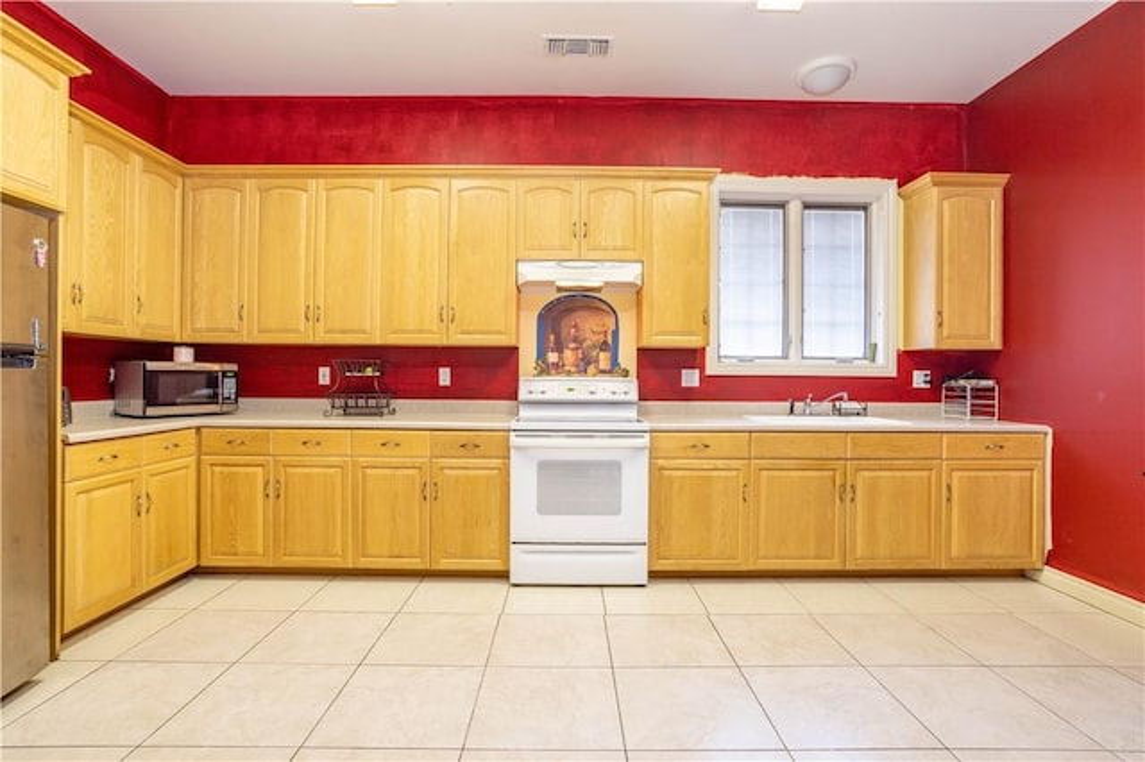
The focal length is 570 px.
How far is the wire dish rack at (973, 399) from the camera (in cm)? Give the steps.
Opposite edges: (941, 399), (999, 399)
Actual size ~ 37.8 cm
Size in pixels = 999 - 941 = 58 px
Depth = focal length * actual size / size in pixels = 570 * 37.8 / 58 = 371.5 cm
